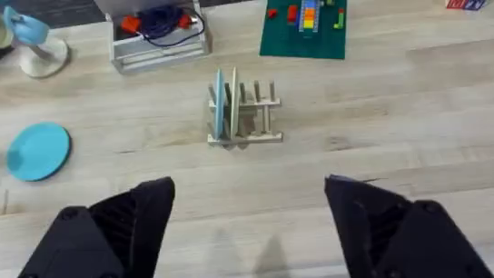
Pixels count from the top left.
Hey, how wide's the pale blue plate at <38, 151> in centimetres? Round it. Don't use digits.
twelve centimetres
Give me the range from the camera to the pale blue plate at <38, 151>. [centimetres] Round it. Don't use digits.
sixty centimetres
